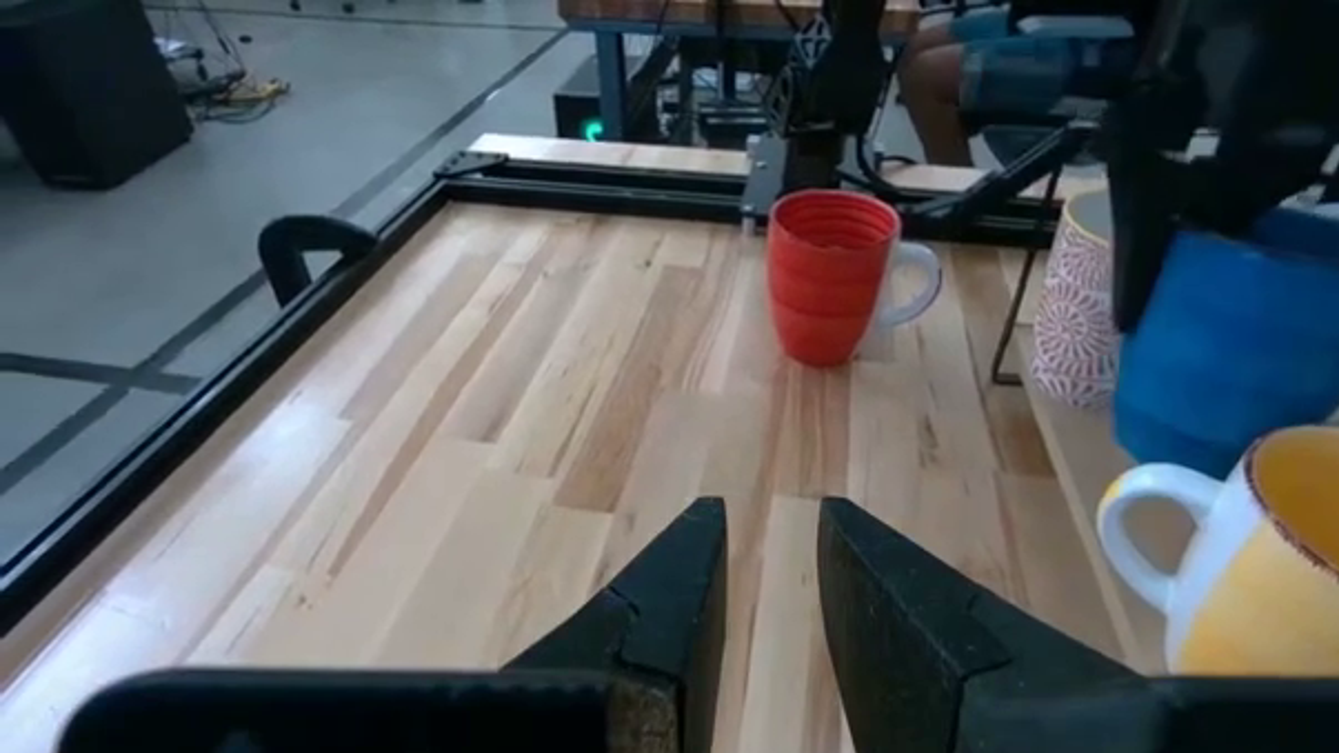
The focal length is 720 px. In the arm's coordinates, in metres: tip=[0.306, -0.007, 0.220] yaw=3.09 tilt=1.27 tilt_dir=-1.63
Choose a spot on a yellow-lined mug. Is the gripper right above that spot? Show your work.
Yellow-lined mug: at (1291, 598)
Where the gripper would land: below the picture
Gap right in the picture ≈ 0.168 m
Gap up in the picture ≈ 0.064 m
Picture right, in the arm's axes = (cos(yaw), sin(yaw)) = (cos(3.09), sin(3.09)) = (-0.999, 0.052)
Picture up, in the arm's axes = (-sin(yaw), cos(yaw)) = (-0.052, -0.999)
Move = gap right × picture right + gap up × picture up = 0.168 × (-0.999, 0.052) + 0.064 × (-0.052, -0.999) = (-0.171, -0.055) m
Goal = tip + move = (0.306, -0.007) + (-0.171, -0.055) = (0.135, -0.062) m
Distance to move = √((-0.171)² + (-0.055)²) = 0.180 m
Lined up (within 0.02 m)? 0.180 ≥ 0.02, so no
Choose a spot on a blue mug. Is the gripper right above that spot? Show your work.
Blue mug: at (1280, 303)
Where the gripper would land: below the picture
Gap right in the picture ≈ 0.193 m
Gap up in the picture ≈ 0.150 m
Picture right, in the arm's axes = (cos(yaw), sin(yaw)) = (cos(3.09), sin(3.09)) = (-0.999, 0.052)
Picture up, in the arm's axes = (-sin(yaw), cos(yaw)) = (-0.052, -0.999)
Move = gap right × picture right + gap up × picture up = 0.193 × (-0.999, 0.052) + 0.150 × (-0.052, -0.999) = (-0.201, -0.140) m
Goal = tip + move = (0.306, -0.007) + (-0.201, -0.140) = (0.105, -0.147) m
Distance to move = √((-0.201)² + (-0.140)²) = 0.245 m
Lined up (within 0.02 m)? 0.245 ≥ 0.02, so no
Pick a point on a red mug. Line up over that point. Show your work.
Red mug: at (851, 265)
Where the gripper would land: below the picture
Gap right in the picture ≈ 0.076 m
Gap up in the picture ≈ 0.339 m
Picture right, in the arm's axes = (cos(yaw), sin(yaw)) = (cos(3.09), sin(3.09)) = (-0.999, 0.052)
Picture up, in the arm's axes = (-sin(yaw), cos(yaw)) = (-0.052, -0.999)
Move = gap right × picture right + gap up × picture up = 0.076 × (-0.999, 0.052) + 0.339 × (-0.052, -0.999) = (-0.094, -0.335) m
Goal = tip + move = (0.306, -0.007) + (-0.094, -0.335) = (0.212, -0.342) m
Distance to move = √((-0.094)² + (-0.335)²) = 0.348 m
Lined up before moving (within 0.02 m)? 0.348 ≥ 0.02, so no
